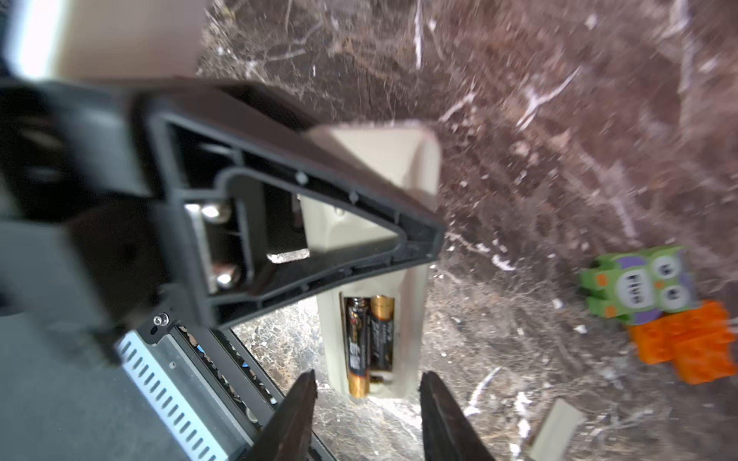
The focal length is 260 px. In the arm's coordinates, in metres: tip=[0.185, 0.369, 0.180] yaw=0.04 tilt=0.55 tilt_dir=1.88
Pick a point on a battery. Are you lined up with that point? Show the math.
Battery: pixel (383, 304)
Spot straight below the gripper: (371, 359)
Gap right in the picture ≈ 0.006 m
Gap up in the picture ≈ 0.026 m
Picture right, in the arm's axes = (cos(yaw), sin(yaw)) = (cos(0.04), sin(0.04)) = (0.999, 0.040)
Picture up, in the arm's axes = (-sin(yaw), cos(yaw)) = (-0.040, 0.999)
Move = gap right × picture right + gap up × picture up = 0.006 × (0.999, 0.040) + 0.026 × (-0.040, 0.999) = (0.005, 0.026) m
New position = tip + move = (0.185, 0.369) + (0.005, 0.026) = (0.190, 0.395) m
Length of the move = √(0.005² + 0.026²) = 0.026 m
Lined up (within 0.02 m)? 0.026 ≥ 0.02, so no
